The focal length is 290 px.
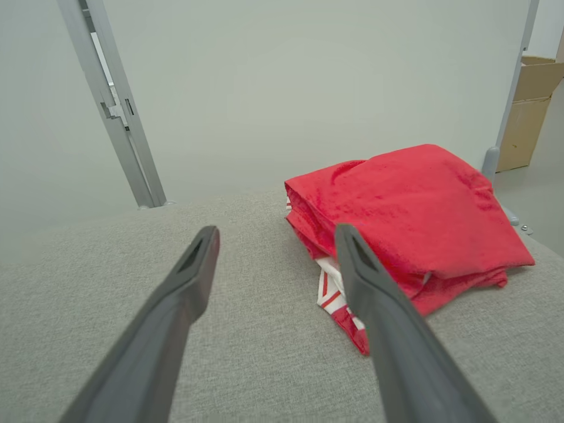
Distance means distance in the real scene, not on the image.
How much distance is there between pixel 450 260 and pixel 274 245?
170 millimetres

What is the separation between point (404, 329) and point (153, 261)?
0.990 ft

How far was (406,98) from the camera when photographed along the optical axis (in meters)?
0.745

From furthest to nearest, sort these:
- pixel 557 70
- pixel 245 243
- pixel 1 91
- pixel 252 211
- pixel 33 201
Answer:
1. pixel 557 70
2. pixel 33 201
3. pixel 1 91
4. pixel 252 211
5. pixel 245 243

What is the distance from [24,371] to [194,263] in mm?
242

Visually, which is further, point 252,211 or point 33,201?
point 33,201

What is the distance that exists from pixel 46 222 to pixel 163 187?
319 millimetres

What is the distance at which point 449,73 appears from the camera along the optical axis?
0.733m

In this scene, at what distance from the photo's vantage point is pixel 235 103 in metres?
0.665

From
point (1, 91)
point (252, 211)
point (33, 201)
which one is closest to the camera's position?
point (252, 211)

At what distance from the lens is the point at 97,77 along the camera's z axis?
584 mm

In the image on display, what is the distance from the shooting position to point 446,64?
721mm

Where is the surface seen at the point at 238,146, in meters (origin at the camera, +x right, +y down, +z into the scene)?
(-0.108, -0.162, 0.717)

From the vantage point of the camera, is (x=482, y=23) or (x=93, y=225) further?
(x=482, y=23)

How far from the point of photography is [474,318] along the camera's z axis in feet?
0.764

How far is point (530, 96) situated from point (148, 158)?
155.3 cm

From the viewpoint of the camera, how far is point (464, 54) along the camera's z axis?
0.717 meters

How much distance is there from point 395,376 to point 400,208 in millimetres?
213

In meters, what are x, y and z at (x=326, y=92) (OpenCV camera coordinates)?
(0.105, -0.284, 0.696)

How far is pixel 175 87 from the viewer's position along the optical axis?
0.624 metres

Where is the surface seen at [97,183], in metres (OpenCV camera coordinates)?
(-0.458, -0.071, 0.688)

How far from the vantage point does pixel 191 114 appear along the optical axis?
2.157 ft
